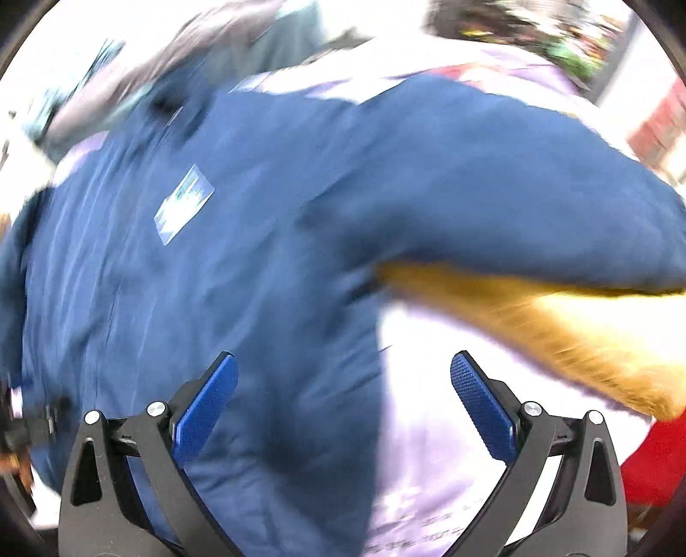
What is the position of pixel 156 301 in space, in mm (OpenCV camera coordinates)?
(-178, 21, 210)

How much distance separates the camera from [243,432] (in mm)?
179

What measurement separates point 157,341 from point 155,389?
0.05m

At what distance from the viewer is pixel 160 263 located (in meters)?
0.22

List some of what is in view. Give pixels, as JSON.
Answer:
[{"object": "sleeve", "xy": [515, 180]}]

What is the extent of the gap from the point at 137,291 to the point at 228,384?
0.644ft

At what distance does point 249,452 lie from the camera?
0.568ft

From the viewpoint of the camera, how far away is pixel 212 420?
7.9 cm

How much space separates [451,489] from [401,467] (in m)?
0.06

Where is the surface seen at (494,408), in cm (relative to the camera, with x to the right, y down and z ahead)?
(5.0, 4.2, 6.9)

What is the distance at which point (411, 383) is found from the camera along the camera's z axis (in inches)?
8.14

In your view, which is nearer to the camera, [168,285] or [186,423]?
[186,423]

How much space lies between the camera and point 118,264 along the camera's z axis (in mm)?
215

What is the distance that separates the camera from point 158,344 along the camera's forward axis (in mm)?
208

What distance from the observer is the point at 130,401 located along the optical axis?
0.621 feet

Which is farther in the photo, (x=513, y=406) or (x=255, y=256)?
(x=255, y=256)

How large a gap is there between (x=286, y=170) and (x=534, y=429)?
0.814 feet
